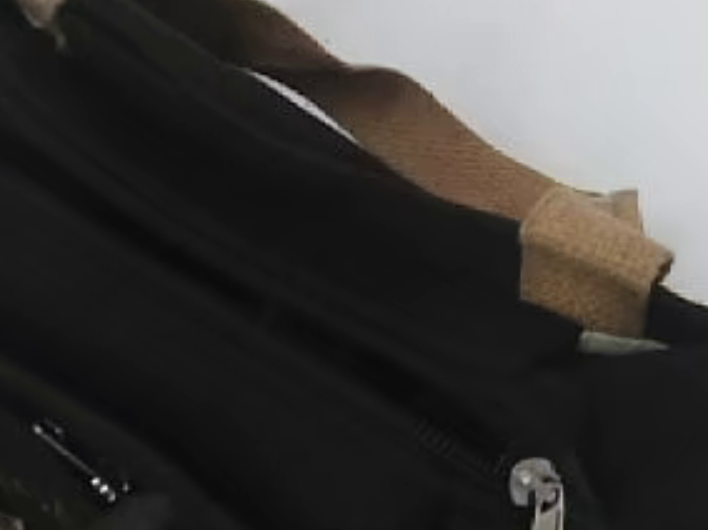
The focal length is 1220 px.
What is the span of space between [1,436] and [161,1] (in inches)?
3.84

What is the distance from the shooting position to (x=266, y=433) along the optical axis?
208mm

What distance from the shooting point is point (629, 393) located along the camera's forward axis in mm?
206

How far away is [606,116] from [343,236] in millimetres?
214

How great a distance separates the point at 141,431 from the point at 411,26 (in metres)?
0.259

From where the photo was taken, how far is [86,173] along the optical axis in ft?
0.751

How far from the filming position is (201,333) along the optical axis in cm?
21.2

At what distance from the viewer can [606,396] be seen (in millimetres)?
205

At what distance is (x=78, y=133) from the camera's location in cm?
23.5

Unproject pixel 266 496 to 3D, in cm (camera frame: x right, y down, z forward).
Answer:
(-1.5, 3.9, 20.9)

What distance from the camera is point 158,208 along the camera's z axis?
0.225 m

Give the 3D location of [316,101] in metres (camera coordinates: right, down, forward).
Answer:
(-0.010, -0.044, 0.340)

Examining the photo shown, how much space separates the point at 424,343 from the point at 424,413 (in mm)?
12

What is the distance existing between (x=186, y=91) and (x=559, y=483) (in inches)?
3.97

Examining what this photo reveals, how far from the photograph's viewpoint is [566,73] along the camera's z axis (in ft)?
1.402

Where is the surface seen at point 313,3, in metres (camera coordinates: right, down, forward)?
(-0.014, -0.094, 0.454)

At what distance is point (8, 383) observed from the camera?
22.9cm

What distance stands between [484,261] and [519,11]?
0.239 metres
